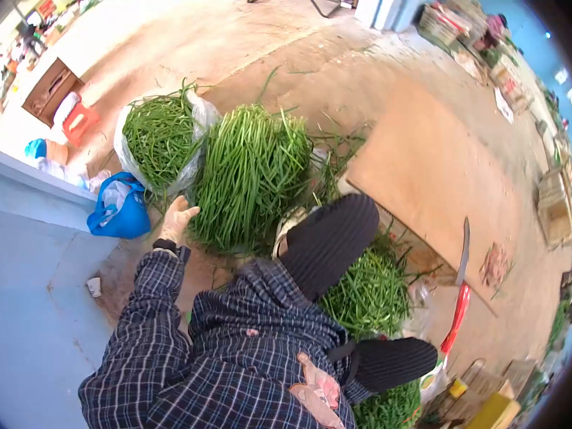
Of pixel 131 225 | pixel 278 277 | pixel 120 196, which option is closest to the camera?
pixel 278 277

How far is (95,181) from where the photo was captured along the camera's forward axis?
84.3 centimetres

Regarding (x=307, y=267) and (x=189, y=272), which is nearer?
(x=307, y=267)

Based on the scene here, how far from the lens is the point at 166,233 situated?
454 mm

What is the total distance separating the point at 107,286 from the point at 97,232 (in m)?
0.301

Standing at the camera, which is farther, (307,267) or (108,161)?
(108,161)

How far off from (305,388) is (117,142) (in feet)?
3.219

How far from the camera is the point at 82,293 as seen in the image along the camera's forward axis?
73.9cm

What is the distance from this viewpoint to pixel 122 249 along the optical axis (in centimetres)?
83.9

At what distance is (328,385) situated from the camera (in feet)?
0.749

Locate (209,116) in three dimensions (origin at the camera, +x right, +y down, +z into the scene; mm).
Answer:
(-328, -431, 850)

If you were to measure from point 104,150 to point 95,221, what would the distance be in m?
0.552

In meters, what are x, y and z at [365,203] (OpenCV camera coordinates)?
(0.225, -0.031, 0.586)

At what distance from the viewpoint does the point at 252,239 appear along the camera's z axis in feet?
2.660

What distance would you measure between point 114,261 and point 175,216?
70.0 centimetres

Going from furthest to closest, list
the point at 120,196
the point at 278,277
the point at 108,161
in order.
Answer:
1. the point at 108,161
2. the point at 120,196
3. the point at 278,277

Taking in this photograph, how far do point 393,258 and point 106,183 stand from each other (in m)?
1.164

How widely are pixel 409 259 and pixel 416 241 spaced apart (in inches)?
3.43

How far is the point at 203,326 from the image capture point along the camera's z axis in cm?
39.2

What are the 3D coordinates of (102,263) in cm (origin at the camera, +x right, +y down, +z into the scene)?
(-93.2, 25.2, 80.7)

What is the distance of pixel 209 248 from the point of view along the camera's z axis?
2.814 feet

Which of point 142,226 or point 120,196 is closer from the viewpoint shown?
point 120,196

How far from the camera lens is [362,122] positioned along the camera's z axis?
1.034 meters
